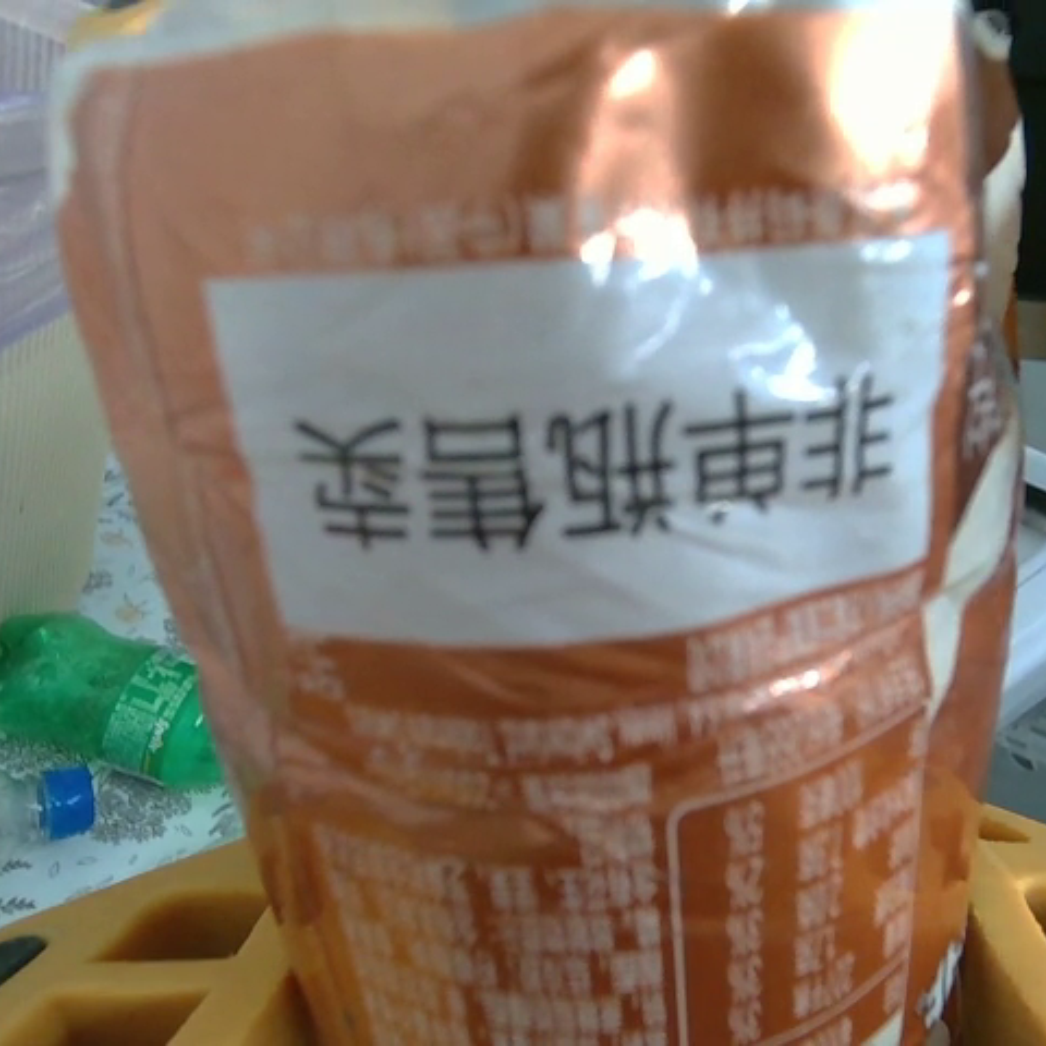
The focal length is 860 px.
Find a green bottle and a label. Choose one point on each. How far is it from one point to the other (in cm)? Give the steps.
Green bottle: at (90, 691), depth ≈ 40.2 cm
Label: at (162, 685), depth ≈ 40.7 cm
Difference in the image plane ≈ 3.2 cm
Depth difference = 40.7 - 40.2 = 0.5 cm
Total distance = sqrt(difference in the image plane^2 + depth difference^2) = sqrt(3.2^2 + 0.5^2) = 3.2 cm
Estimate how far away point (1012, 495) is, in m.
0.062
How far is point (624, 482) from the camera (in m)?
0.048
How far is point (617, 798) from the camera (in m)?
0.050
